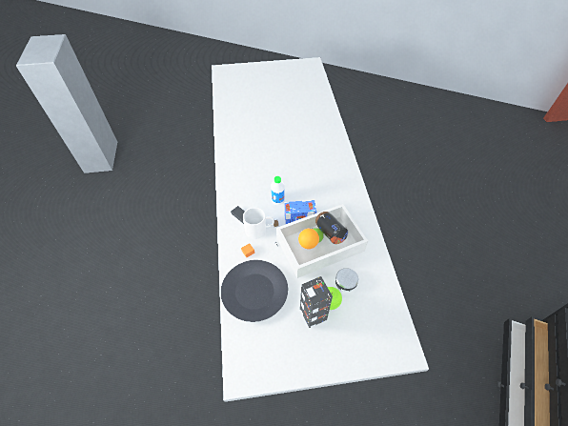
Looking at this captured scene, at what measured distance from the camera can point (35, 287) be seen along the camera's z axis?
216.1 centimetres

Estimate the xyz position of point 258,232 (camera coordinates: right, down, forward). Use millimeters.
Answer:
(-101, 77, 1494)

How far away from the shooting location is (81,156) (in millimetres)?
2572

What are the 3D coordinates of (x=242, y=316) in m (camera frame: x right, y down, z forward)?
(-0.146, 0.367, 1.313)

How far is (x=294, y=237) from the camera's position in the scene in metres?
1.528

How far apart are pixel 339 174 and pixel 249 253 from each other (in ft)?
1.937

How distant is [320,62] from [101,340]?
2024 millimetres

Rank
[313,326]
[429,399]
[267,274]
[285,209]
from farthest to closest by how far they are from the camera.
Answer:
[429,399] > [285,209] > [267,274] > [313,326]

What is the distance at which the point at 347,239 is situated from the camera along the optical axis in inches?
59.89

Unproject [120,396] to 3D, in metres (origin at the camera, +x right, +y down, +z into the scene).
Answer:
(-0.792, 0.892, 1.807)

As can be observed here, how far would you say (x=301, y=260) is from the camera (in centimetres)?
146.3

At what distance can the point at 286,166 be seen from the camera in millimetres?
1776

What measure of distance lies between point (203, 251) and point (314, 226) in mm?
984

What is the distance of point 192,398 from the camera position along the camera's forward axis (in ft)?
5.902

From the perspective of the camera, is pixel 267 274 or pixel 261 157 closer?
pixel 267 274

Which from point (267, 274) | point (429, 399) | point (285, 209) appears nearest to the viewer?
point (267, 274)

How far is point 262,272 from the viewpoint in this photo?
142.9 cm

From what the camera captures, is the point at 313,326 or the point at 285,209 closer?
the point at 313,326

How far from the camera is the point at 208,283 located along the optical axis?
216.8cm

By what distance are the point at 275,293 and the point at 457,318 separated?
3.989 feet

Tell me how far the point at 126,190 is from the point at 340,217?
5.534ft

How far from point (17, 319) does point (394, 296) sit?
1997 mm
